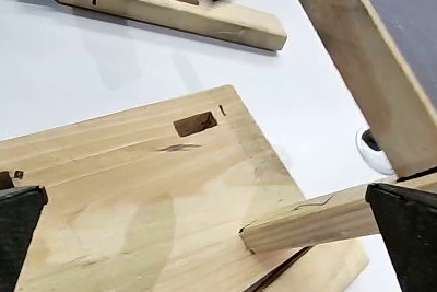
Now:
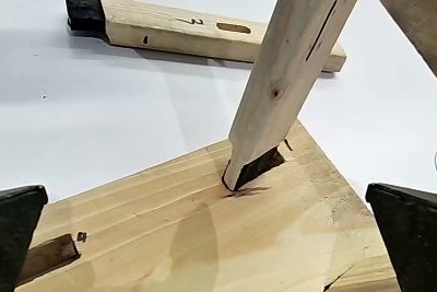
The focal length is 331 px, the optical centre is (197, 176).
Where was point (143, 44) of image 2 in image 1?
[91, 5]
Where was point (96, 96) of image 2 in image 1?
[42, 52]
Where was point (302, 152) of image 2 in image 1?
[234, 117]
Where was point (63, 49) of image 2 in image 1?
[10, 3]
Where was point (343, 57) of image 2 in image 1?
[284, 37]
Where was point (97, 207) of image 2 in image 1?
[36, 150]
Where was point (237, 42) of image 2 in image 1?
[185, 12]
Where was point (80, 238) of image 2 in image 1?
[17, 176]
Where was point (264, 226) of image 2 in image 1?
[192, 178]
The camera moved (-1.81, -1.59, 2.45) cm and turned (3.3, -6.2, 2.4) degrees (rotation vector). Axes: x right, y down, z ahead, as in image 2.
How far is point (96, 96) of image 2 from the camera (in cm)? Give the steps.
Match in image 1: (42, 52)
Lens distortion: small
With the camera's turn undone = (42, 52) rotated by (-3.3, 6.2, -2.4) degrees = (82, 84)
Parallax in x = 82 - 96 = -14 px
Pixels from centre = 82 - 197 = -115 px
Depth = (focal length * move right - pixels from centre * move ahead) / parallax = (331 * (-1.81) - (-115) * 2.45) / (-14) = (-599.11 - (-281.75)) / (-14) = -317.36 / (-14) = 22.7 cm
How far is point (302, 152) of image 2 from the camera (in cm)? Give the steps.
Match in image 1: (234, 117)
Lens distortion: small
With the camera's turn undone = (234, 117) rotated by (-3.3, 6.2, -2.4) degrees = (268, 133)
Parallax in x = 268 - 302 = -34 px
Pixels from centre = 268 - 197 = 71 px
Depth = (focal length * move right - pixels from centre * move ahead) / parallax = (331 * (-1.81) - 71 * 2.45) / (-34) = (-599.11 - 173.95) / (-34) = -773.06 / (-34) = 22.7 cm
